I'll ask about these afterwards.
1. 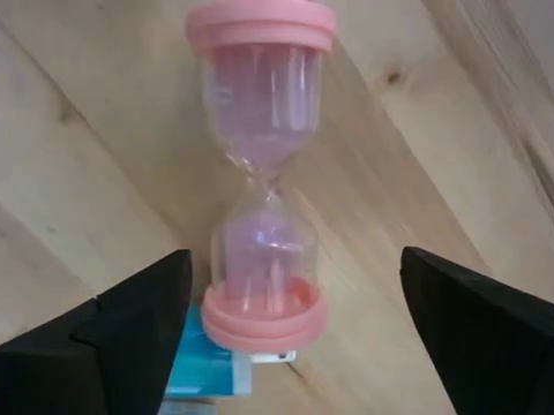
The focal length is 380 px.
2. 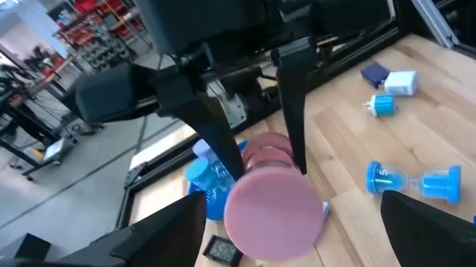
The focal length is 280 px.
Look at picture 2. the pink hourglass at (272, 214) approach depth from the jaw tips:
0.6 cm
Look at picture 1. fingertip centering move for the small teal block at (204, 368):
left: 3.4 cm and down: 4.6 cm
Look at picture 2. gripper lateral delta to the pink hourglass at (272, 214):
left: 0.9 cm
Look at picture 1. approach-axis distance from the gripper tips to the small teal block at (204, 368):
0.9 cm
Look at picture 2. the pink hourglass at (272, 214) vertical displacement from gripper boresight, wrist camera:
down: 1.0 cm
